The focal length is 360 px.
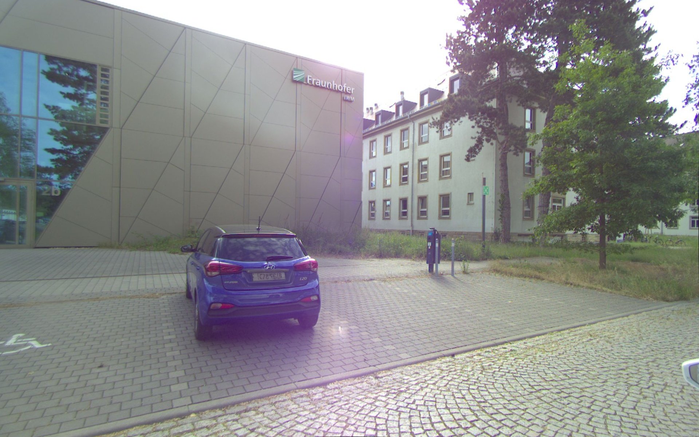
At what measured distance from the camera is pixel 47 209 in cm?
1415

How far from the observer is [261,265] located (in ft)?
15.4

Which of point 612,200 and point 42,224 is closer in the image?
point 612,200

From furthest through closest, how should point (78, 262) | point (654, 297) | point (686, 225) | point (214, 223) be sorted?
point (686, 225)
point (214, 223)
point (78, 262)
point (654, 297)

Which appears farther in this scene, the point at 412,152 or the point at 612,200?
the point at 412,152

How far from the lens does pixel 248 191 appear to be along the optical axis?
18.1 metres

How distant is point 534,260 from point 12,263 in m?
16.9

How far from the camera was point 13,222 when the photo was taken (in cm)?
1367

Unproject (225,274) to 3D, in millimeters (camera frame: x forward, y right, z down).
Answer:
(4494, -1590, 636)

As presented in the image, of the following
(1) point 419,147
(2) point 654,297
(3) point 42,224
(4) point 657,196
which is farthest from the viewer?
(1) point 419,147

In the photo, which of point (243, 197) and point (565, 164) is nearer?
point (565, 164)

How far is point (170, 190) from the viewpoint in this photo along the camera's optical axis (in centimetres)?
1635

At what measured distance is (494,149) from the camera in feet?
89.9

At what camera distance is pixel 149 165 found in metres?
15.9

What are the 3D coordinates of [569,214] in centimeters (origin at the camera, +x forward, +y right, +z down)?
(1132, 685, -20)

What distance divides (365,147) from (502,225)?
23082 millimetres

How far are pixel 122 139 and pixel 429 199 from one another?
24842 millimetres

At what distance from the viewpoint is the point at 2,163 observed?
1260 inches

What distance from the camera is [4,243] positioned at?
13.6 m

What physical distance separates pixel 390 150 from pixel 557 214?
91.8 feet

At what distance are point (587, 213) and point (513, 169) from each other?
1884cm

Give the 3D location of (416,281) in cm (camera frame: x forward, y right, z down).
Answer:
(944, 168, 153)

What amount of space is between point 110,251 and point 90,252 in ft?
1.90
